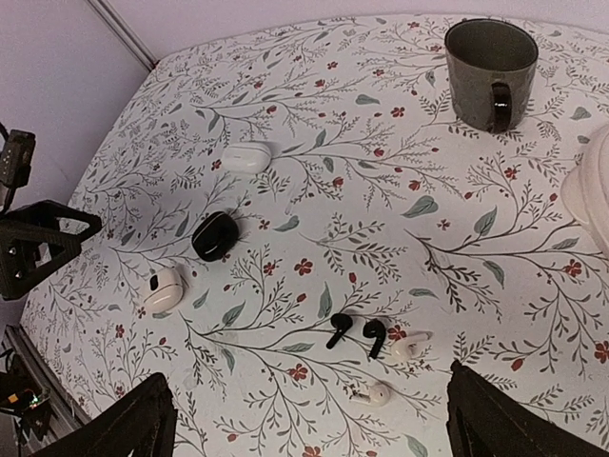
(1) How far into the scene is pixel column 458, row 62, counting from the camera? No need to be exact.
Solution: 9 inches
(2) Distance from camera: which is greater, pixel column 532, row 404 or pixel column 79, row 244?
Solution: pixel column 79, row 244
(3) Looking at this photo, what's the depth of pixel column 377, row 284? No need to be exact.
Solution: 11 inches
